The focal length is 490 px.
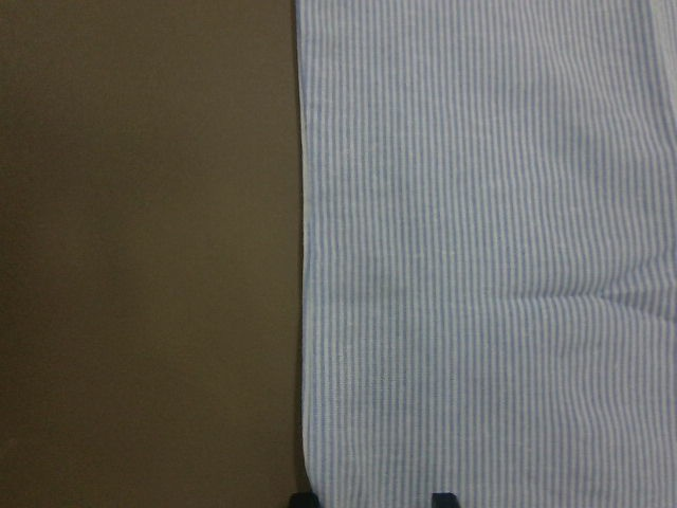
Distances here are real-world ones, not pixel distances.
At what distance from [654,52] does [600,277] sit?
88 millimetres

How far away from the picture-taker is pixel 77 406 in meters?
0.15

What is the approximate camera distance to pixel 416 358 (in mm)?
162

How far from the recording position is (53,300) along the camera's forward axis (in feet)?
0.52

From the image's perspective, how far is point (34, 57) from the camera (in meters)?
0.17

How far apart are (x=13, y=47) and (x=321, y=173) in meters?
0.12

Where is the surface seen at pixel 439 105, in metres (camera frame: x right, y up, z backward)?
(0.036, 0.054, -0.176)

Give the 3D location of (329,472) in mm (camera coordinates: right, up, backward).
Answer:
(-3, -68, -156)

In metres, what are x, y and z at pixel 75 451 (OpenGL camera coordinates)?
(-0.082, -0.061, -0.153)

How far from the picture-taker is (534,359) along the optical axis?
0.536ft

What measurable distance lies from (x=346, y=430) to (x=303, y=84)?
119 millimetres

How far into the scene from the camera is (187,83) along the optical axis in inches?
6.82

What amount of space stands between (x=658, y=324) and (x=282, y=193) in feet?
0.45

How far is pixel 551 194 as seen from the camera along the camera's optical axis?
0.570ft

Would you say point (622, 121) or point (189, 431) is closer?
point (189, 431)

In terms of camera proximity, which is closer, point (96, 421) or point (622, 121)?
point (96, 421)

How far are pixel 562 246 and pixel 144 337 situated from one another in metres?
0.14

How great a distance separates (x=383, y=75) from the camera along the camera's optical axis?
0.18 meters

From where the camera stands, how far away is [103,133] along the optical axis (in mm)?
169

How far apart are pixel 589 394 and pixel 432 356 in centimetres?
5.5
